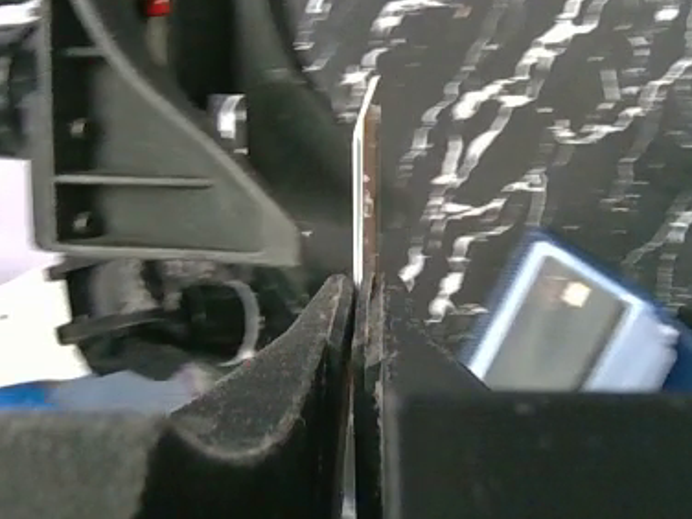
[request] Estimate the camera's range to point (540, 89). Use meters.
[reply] Approximately 0.402 metres.
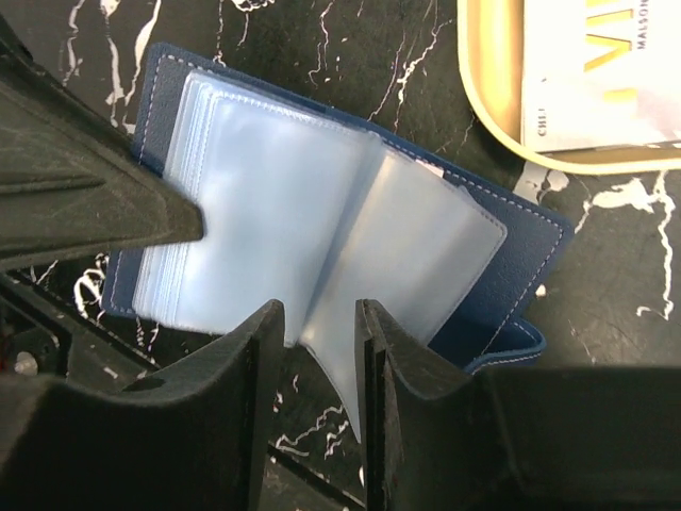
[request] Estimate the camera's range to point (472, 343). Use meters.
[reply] Approximately 0.150 metres.
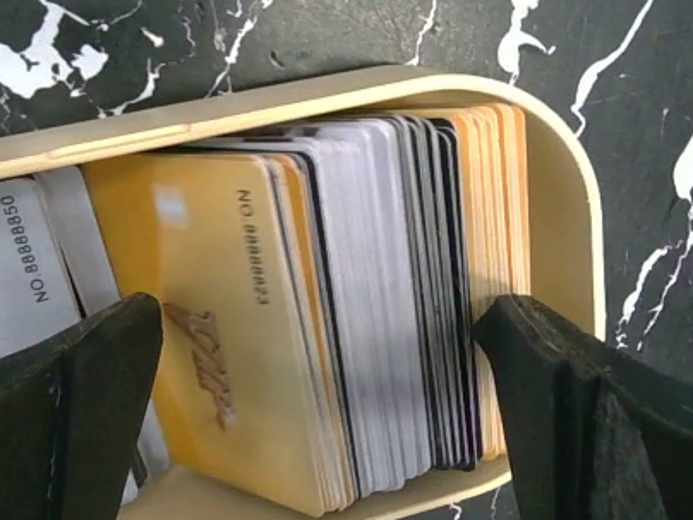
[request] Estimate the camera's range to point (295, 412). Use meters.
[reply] Approximately 0.144 metres.
